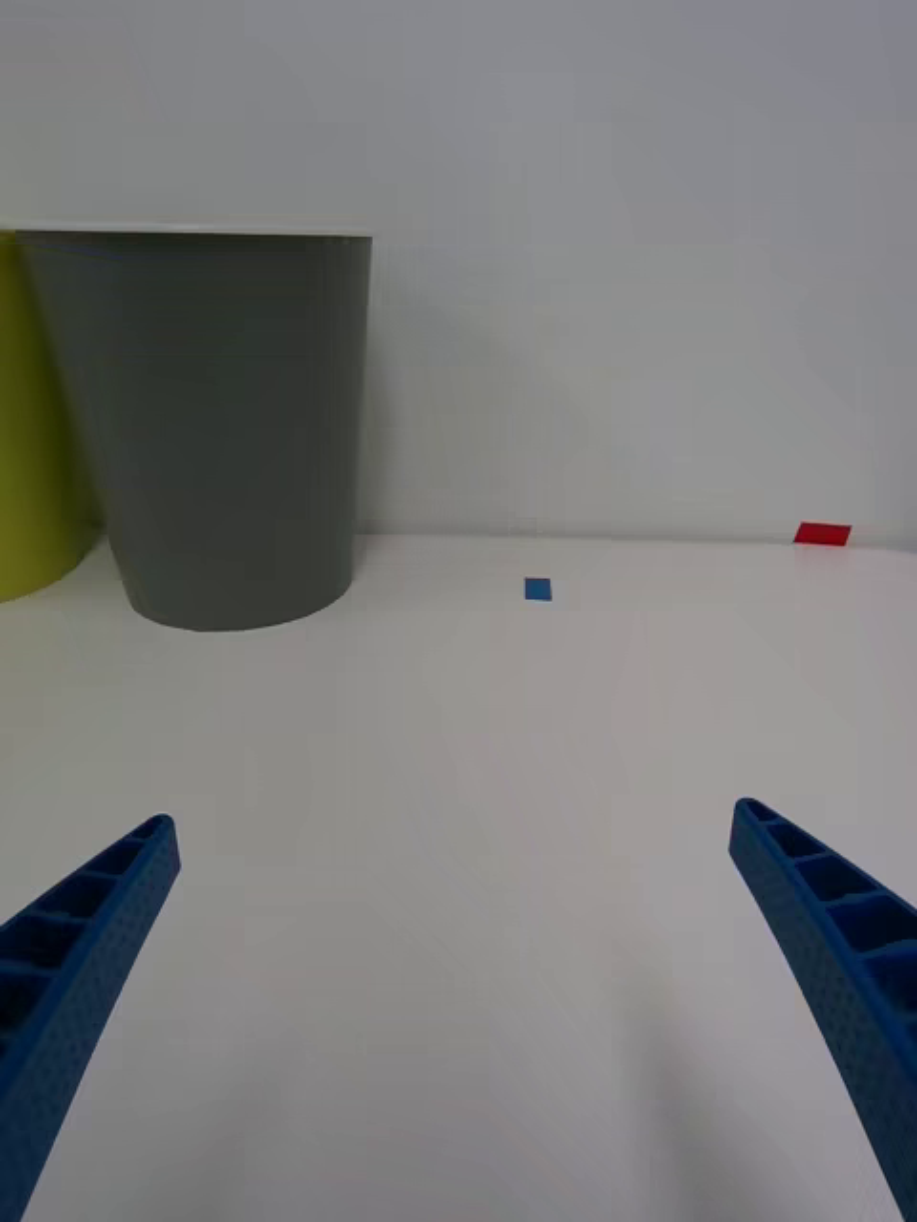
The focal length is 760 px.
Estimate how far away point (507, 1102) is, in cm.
21.7
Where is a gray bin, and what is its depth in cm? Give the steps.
Pixel: (220, 421)
Edges: (188, 629), (194, 233)
Span in the image = sqrt((194 - 188)^2 + (629 - 233)^2) = 396 px
Actual span ≈ 22.9 cm
Distance = focal length * actual span / span in the image = 760 * 22.9 / 396 = 43.9 cm
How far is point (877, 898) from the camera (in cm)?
11.4
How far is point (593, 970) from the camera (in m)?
0.259
